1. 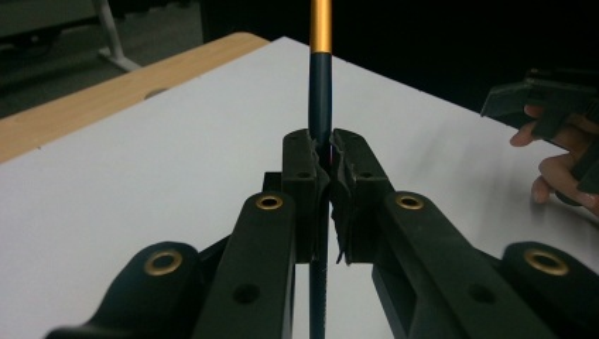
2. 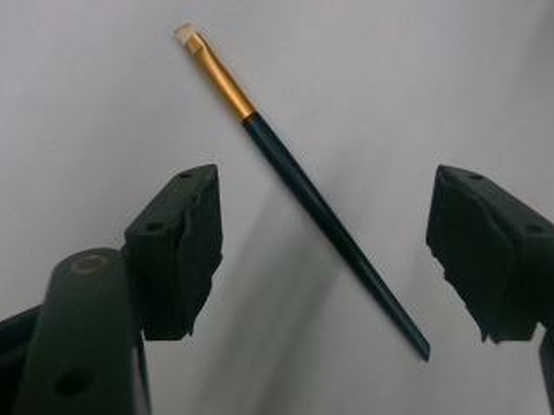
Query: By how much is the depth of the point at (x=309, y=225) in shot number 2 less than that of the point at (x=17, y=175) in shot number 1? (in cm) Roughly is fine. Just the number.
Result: 13
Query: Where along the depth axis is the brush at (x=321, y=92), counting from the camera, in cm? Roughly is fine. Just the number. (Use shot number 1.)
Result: 10
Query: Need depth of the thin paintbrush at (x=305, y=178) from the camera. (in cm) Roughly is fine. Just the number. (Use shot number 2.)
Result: 14
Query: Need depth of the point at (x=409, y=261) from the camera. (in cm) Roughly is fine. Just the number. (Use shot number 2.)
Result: 14
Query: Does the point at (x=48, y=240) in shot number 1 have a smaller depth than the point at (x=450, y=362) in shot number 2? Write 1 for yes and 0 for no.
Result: 0
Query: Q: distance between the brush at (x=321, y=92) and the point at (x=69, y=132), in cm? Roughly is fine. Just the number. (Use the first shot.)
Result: 36
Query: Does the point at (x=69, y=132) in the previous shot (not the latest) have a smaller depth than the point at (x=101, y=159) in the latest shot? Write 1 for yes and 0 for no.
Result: 0
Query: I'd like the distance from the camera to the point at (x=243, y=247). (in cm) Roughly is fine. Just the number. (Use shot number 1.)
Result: 6
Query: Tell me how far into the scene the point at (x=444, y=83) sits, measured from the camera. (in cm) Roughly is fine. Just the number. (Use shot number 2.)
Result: 15
